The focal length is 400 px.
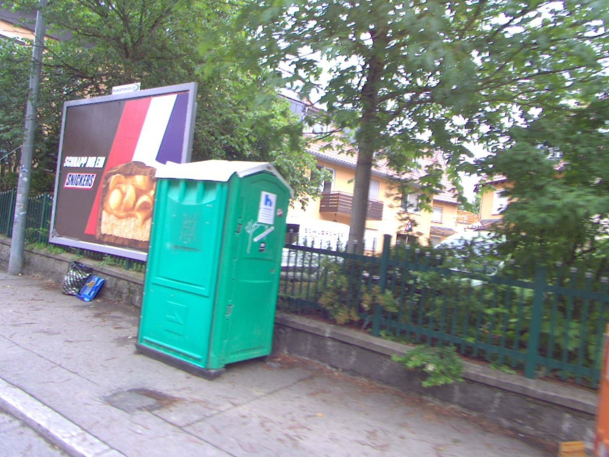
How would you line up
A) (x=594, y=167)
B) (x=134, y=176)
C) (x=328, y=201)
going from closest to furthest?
(x=594, y=167)
(x=134, y=176)
(x=328, y=201)

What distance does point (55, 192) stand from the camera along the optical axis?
323 inches

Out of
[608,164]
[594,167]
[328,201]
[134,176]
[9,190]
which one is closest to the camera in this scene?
[608,164]

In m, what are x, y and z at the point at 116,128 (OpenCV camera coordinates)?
(-3.37, -1.71, 7.33)

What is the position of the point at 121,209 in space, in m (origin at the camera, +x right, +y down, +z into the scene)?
(-3.20, -0.31, 7.09)

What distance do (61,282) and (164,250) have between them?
4.77 meters

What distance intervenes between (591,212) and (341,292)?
2.73 metres

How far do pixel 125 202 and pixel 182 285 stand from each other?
3510 mm

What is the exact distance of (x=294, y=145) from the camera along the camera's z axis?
13.8 feet

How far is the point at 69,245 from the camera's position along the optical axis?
7.80 meters

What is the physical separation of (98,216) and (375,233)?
18.9 m

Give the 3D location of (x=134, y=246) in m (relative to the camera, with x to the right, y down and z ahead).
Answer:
(-2.85, 0.29, 6.77)

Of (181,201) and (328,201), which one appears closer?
(181,201)

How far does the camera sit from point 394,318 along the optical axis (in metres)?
4.88

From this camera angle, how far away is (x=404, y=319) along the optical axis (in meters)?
4.52

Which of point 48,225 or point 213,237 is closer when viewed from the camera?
point 213,237

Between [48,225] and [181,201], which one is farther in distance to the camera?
[48,225]

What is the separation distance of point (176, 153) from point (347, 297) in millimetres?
3529

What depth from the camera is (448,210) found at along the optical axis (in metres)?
36.5

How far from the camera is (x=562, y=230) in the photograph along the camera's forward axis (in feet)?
11.1

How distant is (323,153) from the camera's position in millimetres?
8109

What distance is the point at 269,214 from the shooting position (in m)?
4.39

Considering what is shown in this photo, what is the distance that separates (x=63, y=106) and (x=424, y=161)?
7509mm
